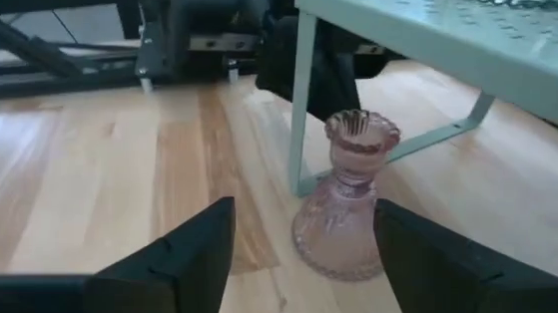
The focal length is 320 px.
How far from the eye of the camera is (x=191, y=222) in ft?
0.27

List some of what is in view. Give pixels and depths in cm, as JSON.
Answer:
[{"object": "holder", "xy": [347, 206], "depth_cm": 18.7}]

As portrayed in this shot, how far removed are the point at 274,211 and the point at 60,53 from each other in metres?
0.32

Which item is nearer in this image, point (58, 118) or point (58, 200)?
point (58, 200)

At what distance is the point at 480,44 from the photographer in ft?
0.31

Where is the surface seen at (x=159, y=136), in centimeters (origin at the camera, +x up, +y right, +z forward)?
(2.0, -11.8, 31.7)

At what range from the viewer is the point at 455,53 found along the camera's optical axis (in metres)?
0.10

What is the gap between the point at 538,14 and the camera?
0.12 m

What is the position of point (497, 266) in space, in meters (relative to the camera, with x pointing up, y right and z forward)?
(-0.021, 0.041, 0.061)

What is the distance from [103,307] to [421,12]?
0.13 metres

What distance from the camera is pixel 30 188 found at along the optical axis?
0.26 metres

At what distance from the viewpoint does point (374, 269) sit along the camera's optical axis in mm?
203

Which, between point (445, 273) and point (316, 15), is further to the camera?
point (316, 15)

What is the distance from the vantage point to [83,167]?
277 mm

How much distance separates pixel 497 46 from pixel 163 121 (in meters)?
0.31

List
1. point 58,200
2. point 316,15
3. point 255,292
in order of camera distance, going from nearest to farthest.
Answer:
point 316,15
point 255,292
point 58,200

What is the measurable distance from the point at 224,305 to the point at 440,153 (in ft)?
0.76

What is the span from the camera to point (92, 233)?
22.3cm
